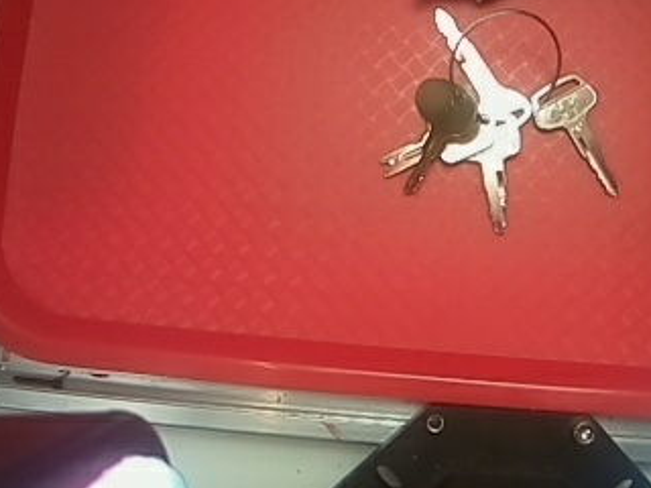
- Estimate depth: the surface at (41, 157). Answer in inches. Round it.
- The distance between the lens and the surface at (41, 157) is 13 in.
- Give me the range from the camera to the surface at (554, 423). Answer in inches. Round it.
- The distance between the lens and the surface at (554, 423) is 11 in.
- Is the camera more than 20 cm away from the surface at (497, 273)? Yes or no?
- Yes
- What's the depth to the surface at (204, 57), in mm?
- In camera coordinates, the surface at (204, 57) has a depth of 312 mm.
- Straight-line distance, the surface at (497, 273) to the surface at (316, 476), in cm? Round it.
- The surface at (497, 273) and the surface at (316, 476) are 12 cm apart.
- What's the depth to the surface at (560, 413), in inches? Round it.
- The range from the camera to the surface at (560, 413) is 11 in.
